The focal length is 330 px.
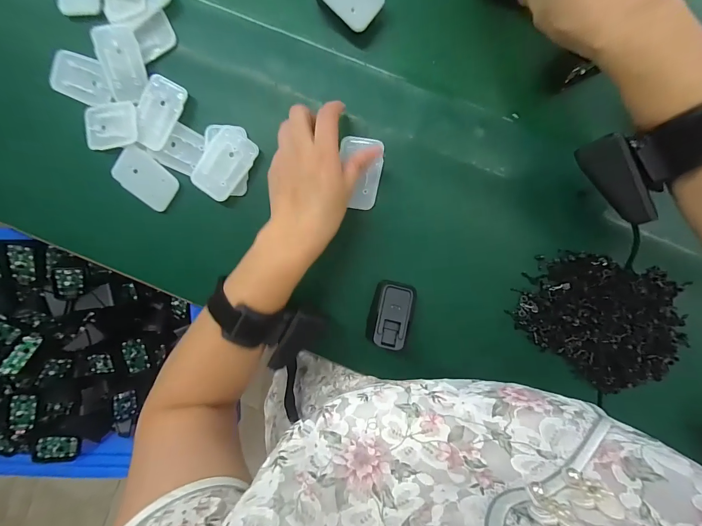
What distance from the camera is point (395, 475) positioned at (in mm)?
189

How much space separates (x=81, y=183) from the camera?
0.636m

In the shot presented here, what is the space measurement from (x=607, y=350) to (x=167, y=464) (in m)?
0.407

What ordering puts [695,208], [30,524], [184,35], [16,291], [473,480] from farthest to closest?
[30,524] → [16,291] → [184,35] → [695,208] → [473,480]

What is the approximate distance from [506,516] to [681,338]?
31.1cm

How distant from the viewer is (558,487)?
179 millimetres

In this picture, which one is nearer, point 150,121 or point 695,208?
point 695,208

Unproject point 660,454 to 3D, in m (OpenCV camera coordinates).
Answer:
(0.167, 0.104, 0.178)

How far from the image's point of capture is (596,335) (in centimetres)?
32.7

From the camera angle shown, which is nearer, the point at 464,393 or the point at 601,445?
the point at 601,445

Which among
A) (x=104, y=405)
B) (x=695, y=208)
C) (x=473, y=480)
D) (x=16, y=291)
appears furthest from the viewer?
(x=104, y=405)

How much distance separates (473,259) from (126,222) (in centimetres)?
68.6

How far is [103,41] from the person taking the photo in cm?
31.4

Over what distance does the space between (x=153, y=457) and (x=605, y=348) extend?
41.5 cm

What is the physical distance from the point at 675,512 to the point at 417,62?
0.374 m

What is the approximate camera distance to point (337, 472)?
18.6cm

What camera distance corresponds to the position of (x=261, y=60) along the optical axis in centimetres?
33.4

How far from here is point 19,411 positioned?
1.663 feet

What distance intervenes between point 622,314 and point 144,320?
0.675 metres

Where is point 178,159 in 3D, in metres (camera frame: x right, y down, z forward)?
(-0.178, -0.107, 0.340)

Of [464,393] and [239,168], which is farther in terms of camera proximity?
[239,168]

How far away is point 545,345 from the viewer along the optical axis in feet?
1.123

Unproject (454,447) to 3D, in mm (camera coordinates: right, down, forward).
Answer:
(64, 115, 206)
